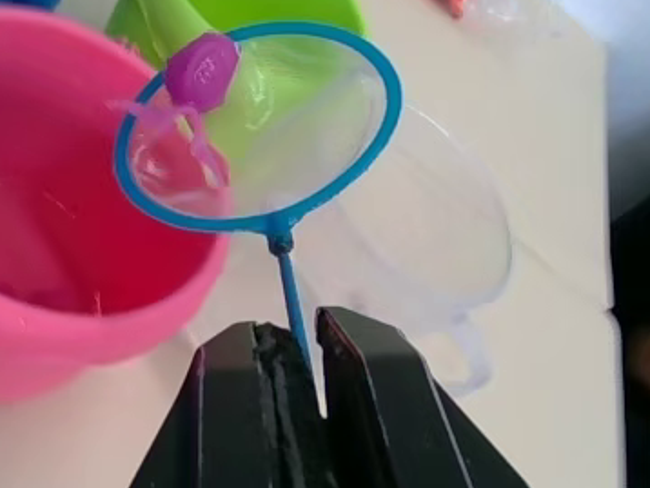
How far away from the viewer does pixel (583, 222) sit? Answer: 552 mm
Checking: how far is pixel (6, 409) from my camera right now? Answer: 225 mm
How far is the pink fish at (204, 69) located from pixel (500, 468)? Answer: 143 mm
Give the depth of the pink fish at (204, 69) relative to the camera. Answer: 184 mm
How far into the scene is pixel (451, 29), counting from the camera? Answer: 575 mm
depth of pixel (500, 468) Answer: 65 mm
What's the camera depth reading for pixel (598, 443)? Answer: 416 mm
